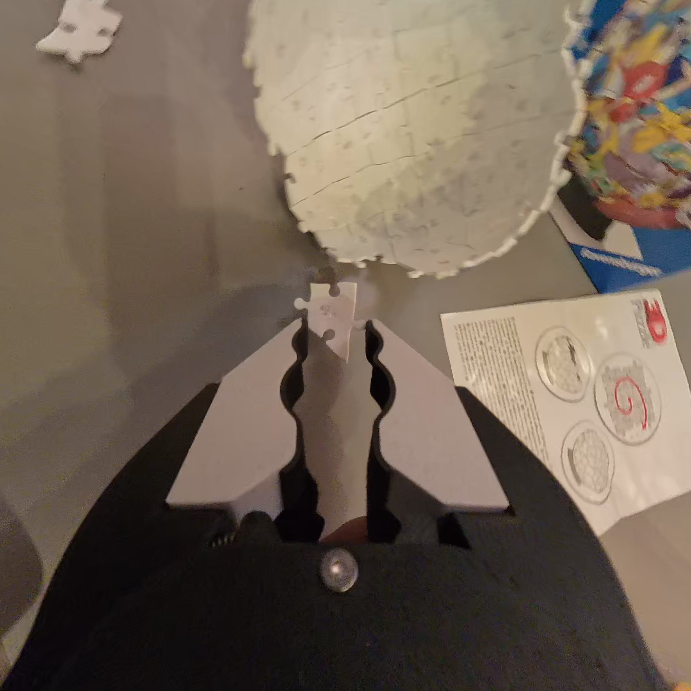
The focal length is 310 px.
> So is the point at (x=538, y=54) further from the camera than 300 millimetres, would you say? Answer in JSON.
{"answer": false}
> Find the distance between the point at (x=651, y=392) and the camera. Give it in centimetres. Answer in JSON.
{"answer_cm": 24.0}
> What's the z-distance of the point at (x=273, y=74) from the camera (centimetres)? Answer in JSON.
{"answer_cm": 13.6}
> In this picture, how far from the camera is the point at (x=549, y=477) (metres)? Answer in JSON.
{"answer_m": 0.069}
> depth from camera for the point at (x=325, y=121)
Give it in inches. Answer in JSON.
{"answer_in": 6.5}
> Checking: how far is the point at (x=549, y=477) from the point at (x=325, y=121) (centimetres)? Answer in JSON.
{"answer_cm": 18.3}
